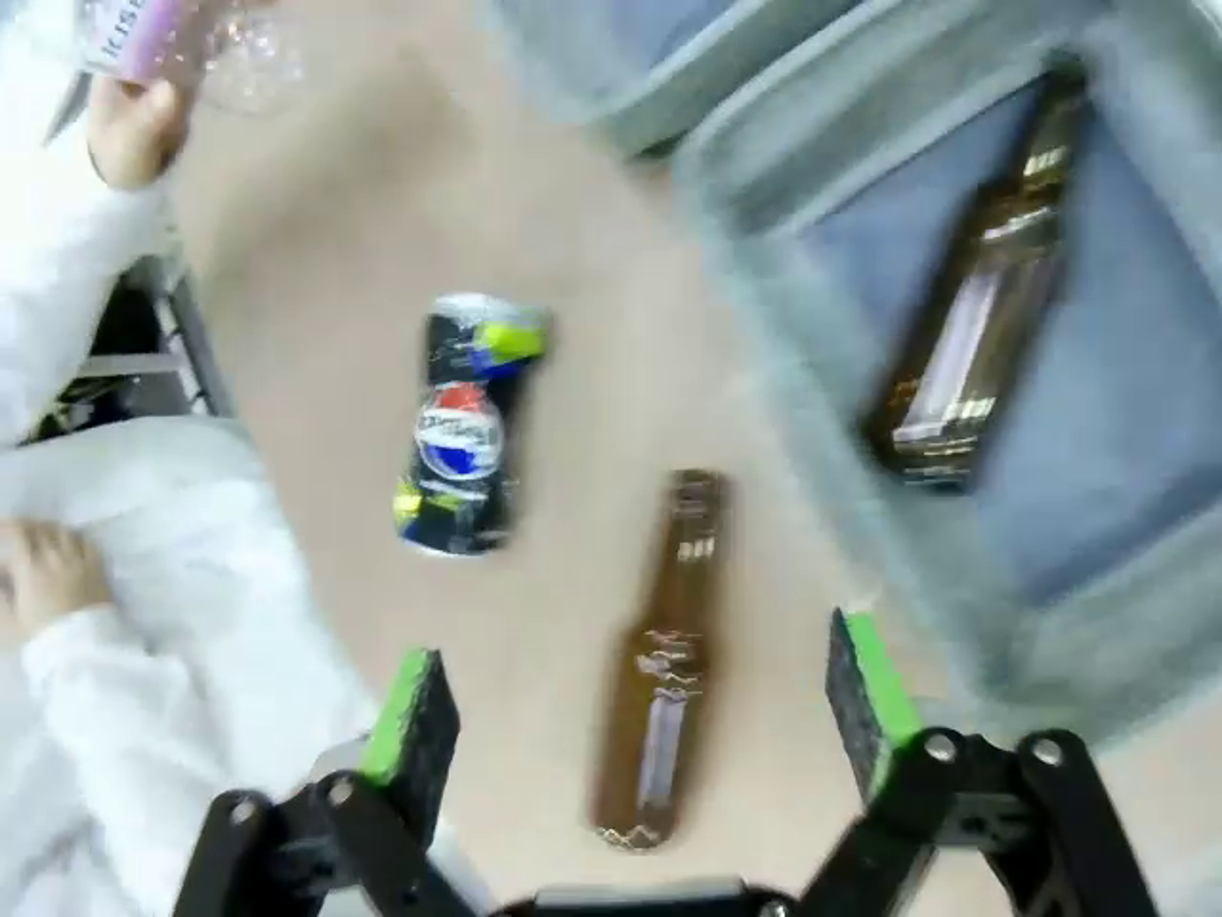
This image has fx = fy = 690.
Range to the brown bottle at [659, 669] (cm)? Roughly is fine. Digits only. 31
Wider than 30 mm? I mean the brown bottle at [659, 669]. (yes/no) Yes
